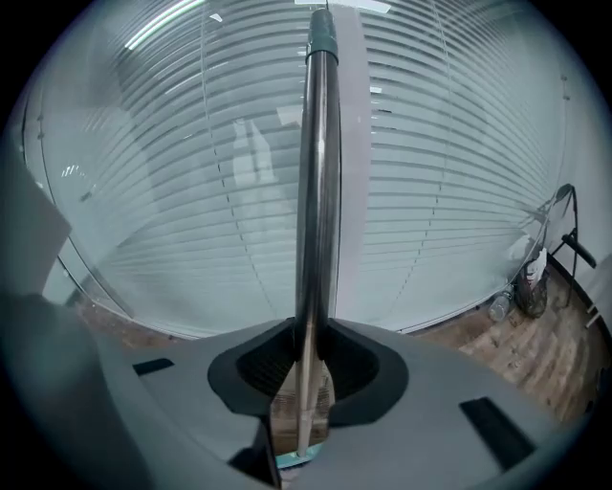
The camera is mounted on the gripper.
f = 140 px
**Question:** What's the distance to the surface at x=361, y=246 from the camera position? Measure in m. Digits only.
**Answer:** 0.242

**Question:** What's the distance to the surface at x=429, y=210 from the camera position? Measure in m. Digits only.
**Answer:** 0.212

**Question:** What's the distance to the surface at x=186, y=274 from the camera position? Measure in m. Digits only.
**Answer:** 0.286

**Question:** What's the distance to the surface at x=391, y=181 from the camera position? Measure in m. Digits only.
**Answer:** 0.187

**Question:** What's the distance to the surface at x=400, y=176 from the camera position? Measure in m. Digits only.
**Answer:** 0.181

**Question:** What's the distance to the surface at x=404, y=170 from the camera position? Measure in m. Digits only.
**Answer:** 0.176

